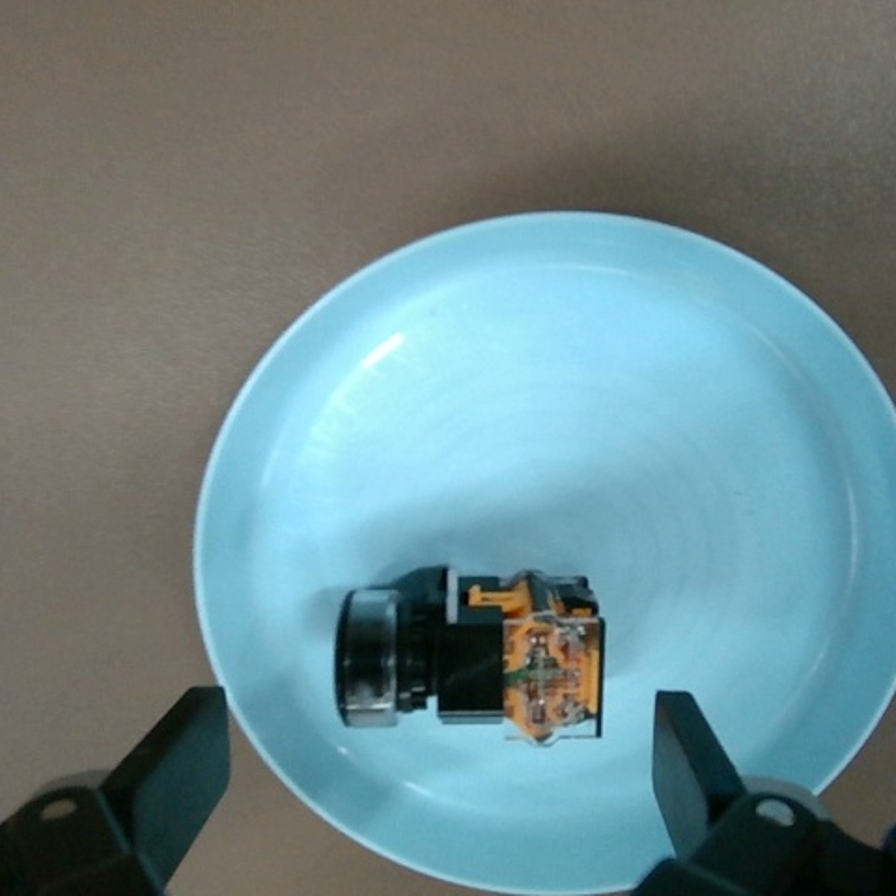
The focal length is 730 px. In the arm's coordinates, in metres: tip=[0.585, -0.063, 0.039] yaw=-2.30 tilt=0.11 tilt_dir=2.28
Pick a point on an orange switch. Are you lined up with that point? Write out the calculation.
Orange switch: at (480, 654)
Where the gripper would land: (444, 700)
Error right in the image: about 0.008 m
Error up in the image: about 0.012 m
Image right, in the arm's axes = (cos(yaw), sin(yaw)) = (cos(-2.30), sin(-2.30)) = (-0.666, -0.746)
Image up, in the arm's axes = (-sin(yaw), cos(yaw)) = (0.746, -0.666)
Move = error right * image right + error up * image up = 0.008 * (-0.666, -0.746) + 0.012 * (0.746, -0.666) = (0.004, -0.014) m
Goal = tip + move = (0.585, -0.063) + (0.004, -0.014) = (0.589, -0.077) m
Length of the move = sqrt(0.004^2 + (-0.014)^2) = 0.015 m
Lined up (within 0.02 m)? 0.015 < 0.02, so yes
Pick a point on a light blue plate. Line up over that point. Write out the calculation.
Light blue plate: at (631, 392)
Where the gripper would land: (444, 700)
Error right in the image: about 0.049 m
Error up in the image: about 0.072 m
Image right, in the arm's axes = (cos(yaw), sin(yaw)) = (cos(-2.30), sin(-2.30)) = (-0.666, -0.746)
Image up, in the arm's axes = (-sin(yaw), cos(yaw)) = (0.746, -0.666)
Move = error right * image right + error up * image up = 0.049 * (-0.666, -0.746) + 0.072 * (0.746, -0.666) = (0.021, -0.085) m
Goal = tip + move = (0.585, -0.063) + (0.021, -0.085) = (0.606, -0.148) m
Length of the move = sqrt(0.021^2 + (-0.085)^2) = 0.088 m
Lined up to begin with (within 0.02 m)? 0.088 >= 0.02, so no
